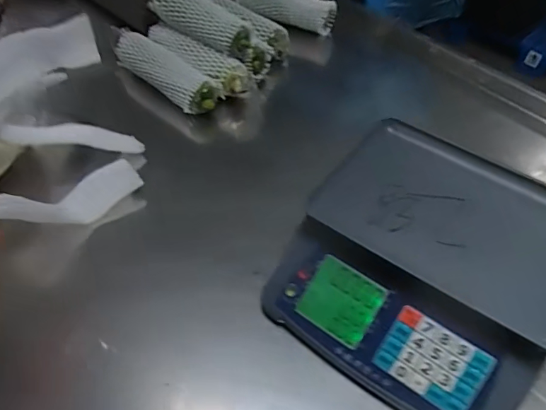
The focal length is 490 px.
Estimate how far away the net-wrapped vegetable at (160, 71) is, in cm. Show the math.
Edges: (117, 39), (215, 105)
Actual size ≈ 21.6 cm
Size in the image = sqrt((215 - 117)^2 + (105 - 39)^2) = 118 px
Distance from the camera = focal length * actual size / size in the image = 490 * 21.6 / 118 = 89.7 cm
